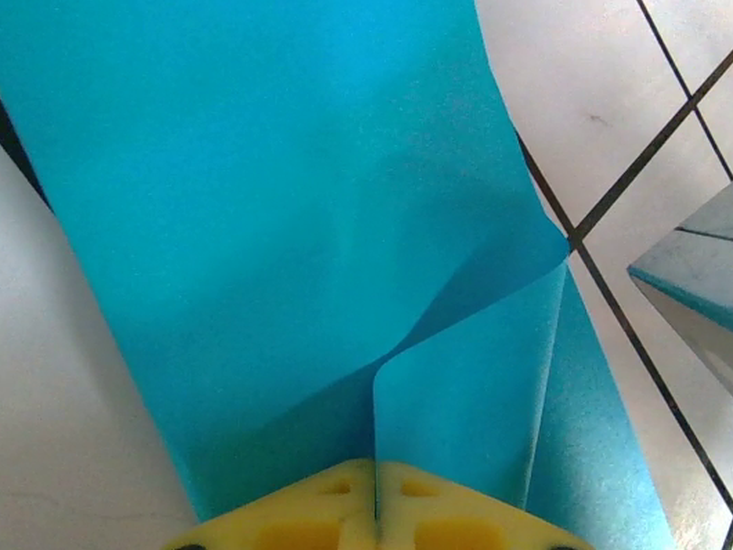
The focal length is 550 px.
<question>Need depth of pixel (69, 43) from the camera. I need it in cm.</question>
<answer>7.9 centimeters</answer>
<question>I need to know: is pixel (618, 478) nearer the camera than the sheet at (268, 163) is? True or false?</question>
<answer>False</answer>
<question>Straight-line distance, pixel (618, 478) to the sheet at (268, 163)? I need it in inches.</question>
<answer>4.3 inches</answer>
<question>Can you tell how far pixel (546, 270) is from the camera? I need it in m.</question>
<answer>0.128 meters</answer>
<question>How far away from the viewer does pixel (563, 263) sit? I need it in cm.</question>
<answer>13.4 centimeters</answer>
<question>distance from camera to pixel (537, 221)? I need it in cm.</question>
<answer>13.3 centimeters</answer>
